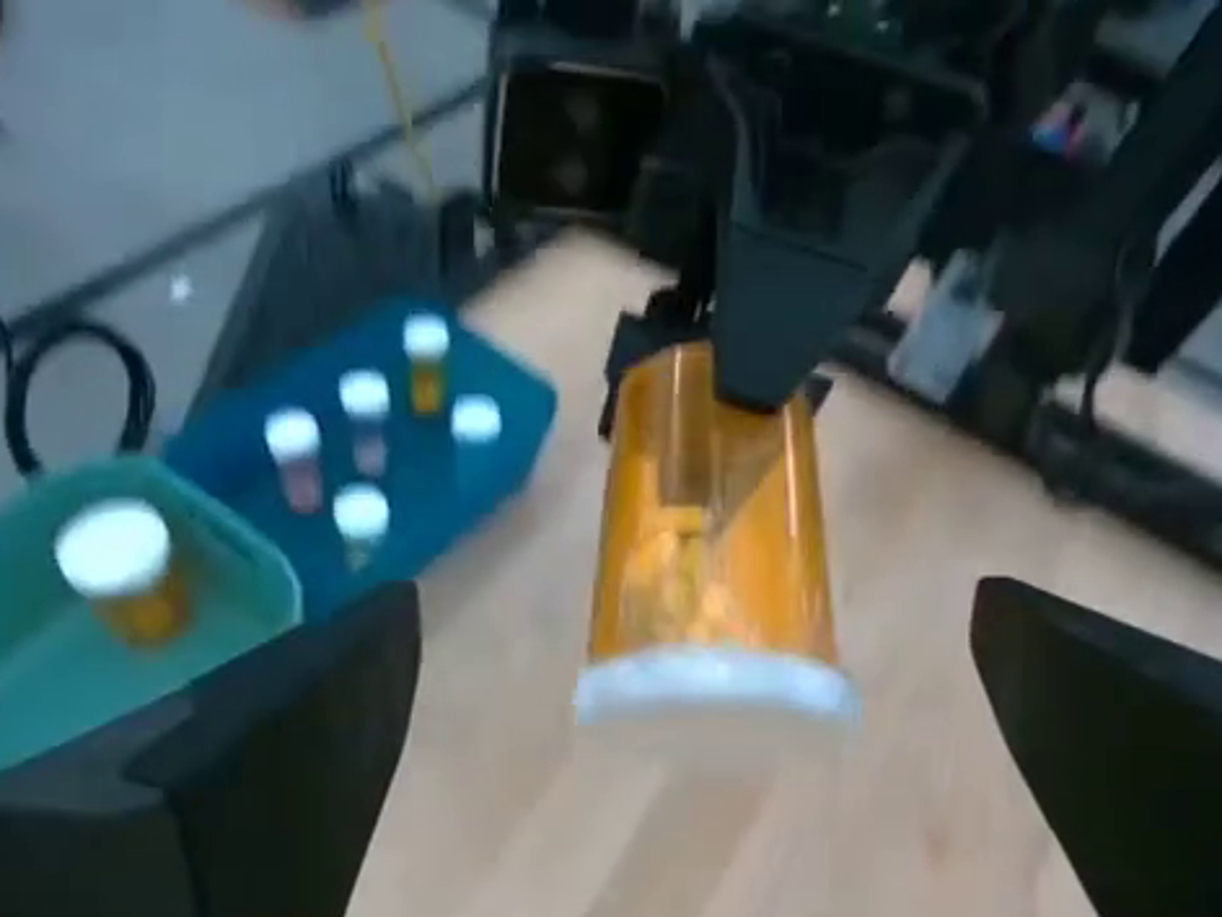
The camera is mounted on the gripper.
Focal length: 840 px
(1) To swap the places of the bottle near (363, 387) and the white cap near (115, 540), which way in the image must the bottle near (363, 387) move, left or right?
A) right
B) left
Solution: B
(2) Of two statements, 'the white cap near (115, 540) is left of the centre' and 'the white cap near (115, 540) is right of the centre', which is true, the second or the first?
A) the first
B) the second
Solution: A
(3) Gust hitting the bottle near (363, 387) on its outward-facing side: would it move left or right in the photo?
A) left
B) right
Solution: B
